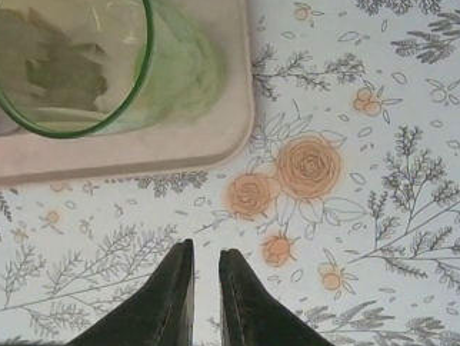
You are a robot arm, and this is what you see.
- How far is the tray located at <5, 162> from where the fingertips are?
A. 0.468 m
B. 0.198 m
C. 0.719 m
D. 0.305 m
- D. 0.305 m
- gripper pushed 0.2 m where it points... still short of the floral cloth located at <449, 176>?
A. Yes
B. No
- B. No
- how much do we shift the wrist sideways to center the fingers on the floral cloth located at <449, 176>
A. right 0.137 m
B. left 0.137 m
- A. right 0.137 m
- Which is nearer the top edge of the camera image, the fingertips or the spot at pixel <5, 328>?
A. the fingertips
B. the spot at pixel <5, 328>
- A. the fingertips
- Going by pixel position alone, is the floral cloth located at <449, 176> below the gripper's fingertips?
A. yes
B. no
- B. no
